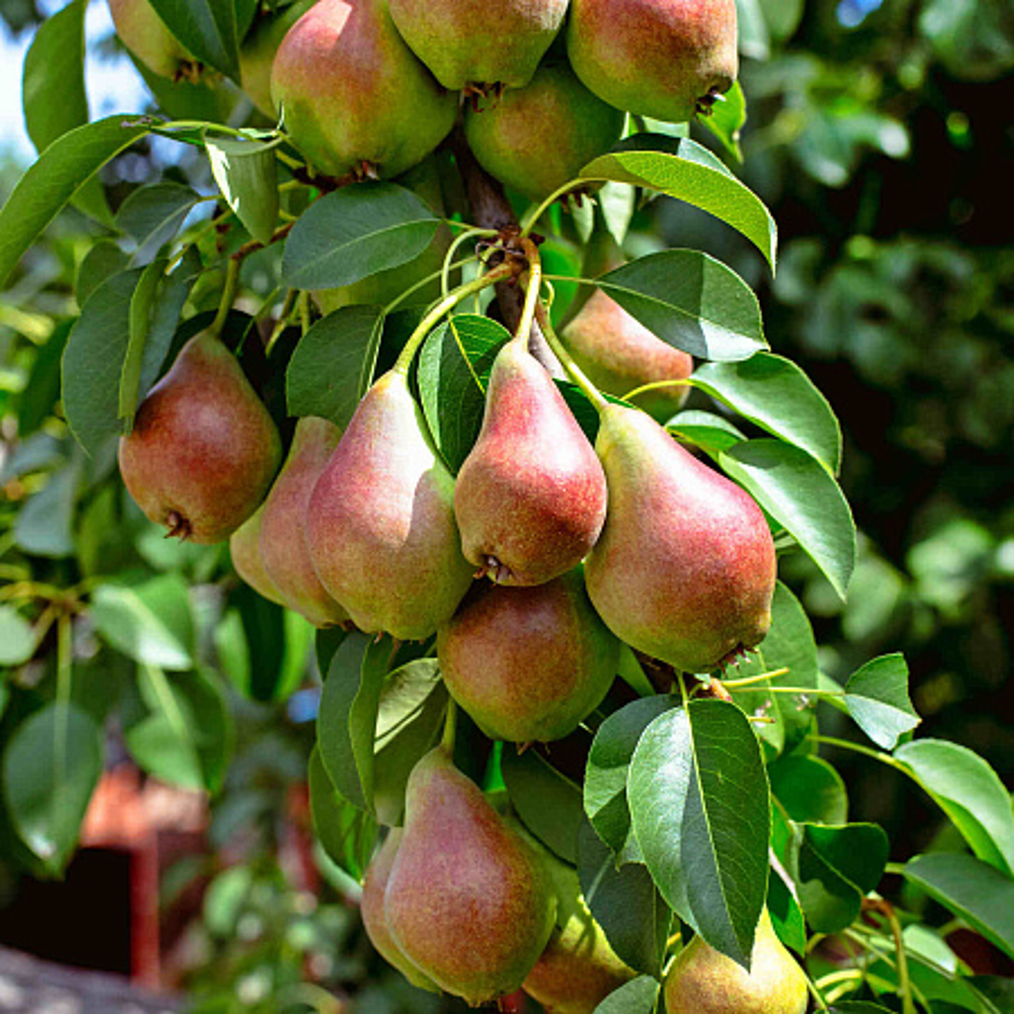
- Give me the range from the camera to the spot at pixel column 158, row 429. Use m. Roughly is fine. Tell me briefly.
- Maybe 0.66 m.
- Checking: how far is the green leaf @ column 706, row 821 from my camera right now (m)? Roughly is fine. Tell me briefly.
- Somewhere near 0.57 m.
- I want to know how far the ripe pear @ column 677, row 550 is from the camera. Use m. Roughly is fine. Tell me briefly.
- It's roughly 0.57 m from the lens.
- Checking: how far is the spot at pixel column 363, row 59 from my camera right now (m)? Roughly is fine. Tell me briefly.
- The depth is 0.64 m.
